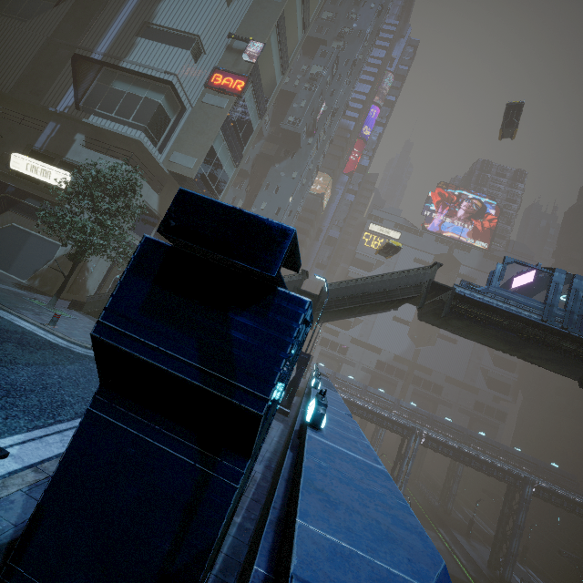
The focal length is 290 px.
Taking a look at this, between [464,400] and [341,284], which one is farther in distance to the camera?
[464,400]

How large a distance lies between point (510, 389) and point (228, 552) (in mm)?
95179

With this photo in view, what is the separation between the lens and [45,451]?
15.3 ft

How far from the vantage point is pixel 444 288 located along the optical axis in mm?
15539

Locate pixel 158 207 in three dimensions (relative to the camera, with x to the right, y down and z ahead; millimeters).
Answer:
(-11360, -7222, 24984)

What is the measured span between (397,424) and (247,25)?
46.0m

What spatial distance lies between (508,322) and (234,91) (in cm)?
2608

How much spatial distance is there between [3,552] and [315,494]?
3328 millimetres

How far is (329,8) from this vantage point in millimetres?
46312

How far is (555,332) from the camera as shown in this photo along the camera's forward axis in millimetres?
14664

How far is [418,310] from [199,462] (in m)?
20.2

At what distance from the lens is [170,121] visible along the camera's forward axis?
929 inches

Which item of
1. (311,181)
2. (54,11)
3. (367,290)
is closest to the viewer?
(367,290)

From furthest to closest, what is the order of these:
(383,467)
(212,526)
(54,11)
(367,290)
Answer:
(54,11) > (367,290) > (383,467) > (212,526)

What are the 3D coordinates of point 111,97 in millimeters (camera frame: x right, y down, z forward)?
(-13829, -14949, 22406)

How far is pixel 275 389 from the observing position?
2.45m

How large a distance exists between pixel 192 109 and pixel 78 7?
12.2 metres

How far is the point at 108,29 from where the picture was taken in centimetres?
2317

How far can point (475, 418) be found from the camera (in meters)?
72.9

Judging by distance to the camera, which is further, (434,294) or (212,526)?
(434,294)

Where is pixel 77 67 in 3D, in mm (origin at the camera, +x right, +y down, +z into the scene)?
(-17015, -17813, 23219)

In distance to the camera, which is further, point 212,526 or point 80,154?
point 80,154

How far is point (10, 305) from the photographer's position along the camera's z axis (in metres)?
12.1
